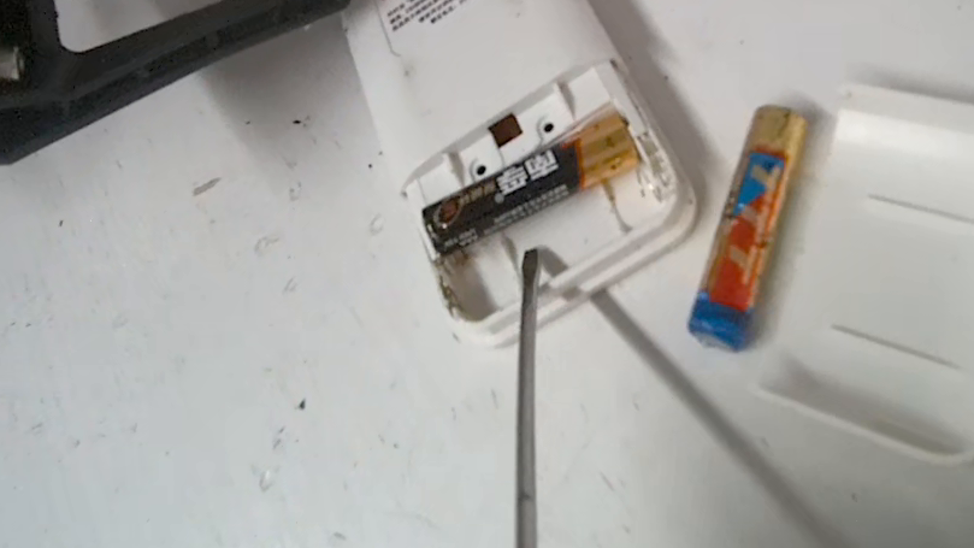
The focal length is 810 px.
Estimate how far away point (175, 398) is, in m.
0.188
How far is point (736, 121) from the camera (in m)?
0.162
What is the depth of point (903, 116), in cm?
14.4
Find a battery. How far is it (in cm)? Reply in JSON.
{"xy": [778, 129], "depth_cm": 14.8}
